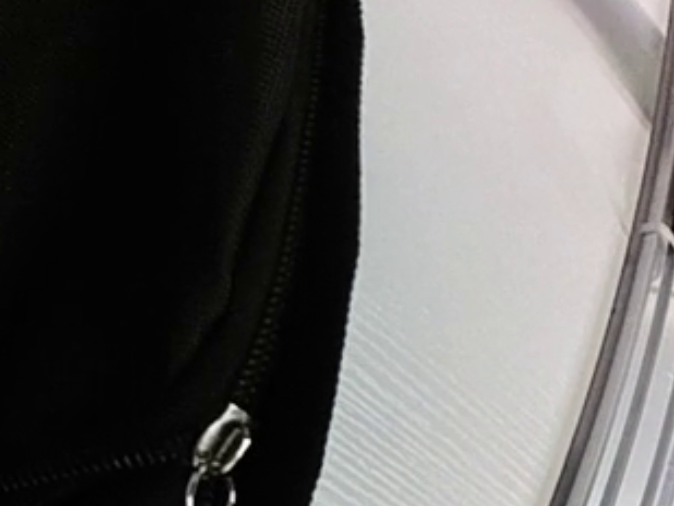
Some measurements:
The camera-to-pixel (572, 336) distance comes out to 311 mm.
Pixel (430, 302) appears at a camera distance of 264 mm.
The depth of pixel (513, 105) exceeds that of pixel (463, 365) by 55 mm.
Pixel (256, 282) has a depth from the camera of 115 mm.
